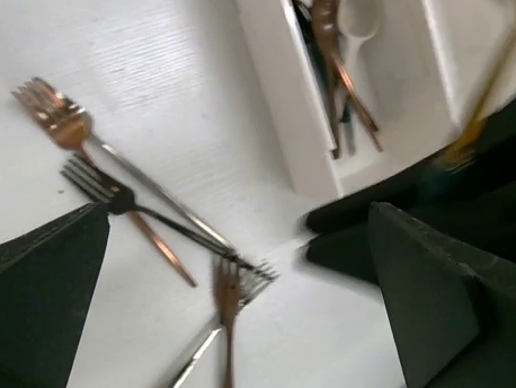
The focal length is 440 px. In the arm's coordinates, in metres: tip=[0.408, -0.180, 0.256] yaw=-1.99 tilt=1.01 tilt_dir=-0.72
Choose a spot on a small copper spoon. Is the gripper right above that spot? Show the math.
Small copper spoon: pixel (325, 8)
Going straight down, the gripper lands at: (128, 198)
Error right in the image ≈ 0.161 m
Error up in the image ≈ 0.164 m
Image right, in the arm's axes = (cos(yaw), sin(yaw)) = (cos(-1.99), sin(-1.99)) = (-0.407, -0.913)
Image up, in the arm's axes = (-sin(yaw), cos(yaw)) = (0.913, -0.407)
Move = error right × image right + error up × image up = 0.161 × (-0.407, -0.913) + 0.164 × (0.913, -0.407) = (0.084, -0.214) m
Goal = tip + move = (0.408, -0.180) + (0.084, -0.214) = (0.492, -0.394) m
Distance to move = √(0.084² + (-0.214)²) = 0.230 m
Lined up (within 0.02 m)? 0.230 ≥ 0.02, so no
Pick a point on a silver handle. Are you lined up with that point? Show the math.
Silver handle: pixel (119, 158)
Going straight down, the gripper lands at: (128, 198)
Error right in the image ≈ -0.004 m
Error up in the image ≈ 0.032 m
Image right, in the arm's axes = (cos(yaw), sin(yaw)) = (cos(-1.99), sin(-1.99)) = (-0.407, -0.913)
Image up, in the arm's axes = (-sin(yaw), cos(yaw)) = (0.913, -0.407)
Move = error right × image right + error up × image up = -0.004 × (-0.407, -0.913) + 0.032 × (0.913, -0.407) = (0.031, -0.009) m
Goal = tip + move = (0.408, -0.180) + (0.031, -0.009) = (0.439, -0.189) m
Distance to move = √(0.031² + (-0.009)²) = 0.032 m
Lined up (within 0.02 m)? 0.032 ≥ 0.02, so no
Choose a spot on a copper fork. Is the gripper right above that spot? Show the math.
Copper fork: pixel (228, 270)
Going straight down, the gripper lands at: (128, 198)
Error right in the image ≈ 0.091 m
Error up in the image ≈ -0.068 m
Image right, in the arm's axes = (cos(yaw), sin(yaw)) = (cos(-1.99), sin(-1.99)) = (-0.407, -0.913)
Image up, in the arm's axes = (-sin(yaw), cos(yaw)) = (0.913, -0.407)
Move = error right × image right + error up × image up = 0.091 × (-0.407, -0.913) + (-0.068) × (0.913, -0.407) = (-0.099, -0.055) m
Goal = tip + move = (0.408, -0.180) + (-0.099, -0.055) = (0.309, -0.235) m
Distance to move = √((-0.099)² + (-0.055)²) = 0.113 m
Lined up (within 0.02 m)? 0.113 ≥ 0.02, so no
